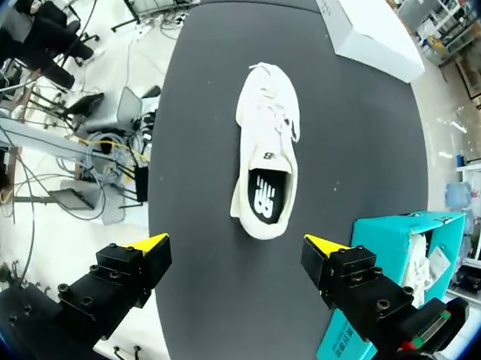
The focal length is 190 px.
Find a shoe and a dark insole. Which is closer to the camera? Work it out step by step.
Shoe: pixel (268, 113), depth: about 24.4 cm
Dark insole: pixel (266, 183), depth: about 28.5 cm
Comparison: 24.4 < 28.5
Closer to the camera: shoe
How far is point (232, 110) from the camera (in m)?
0.332
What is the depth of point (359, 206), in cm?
31.3
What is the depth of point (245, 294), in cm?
30.2
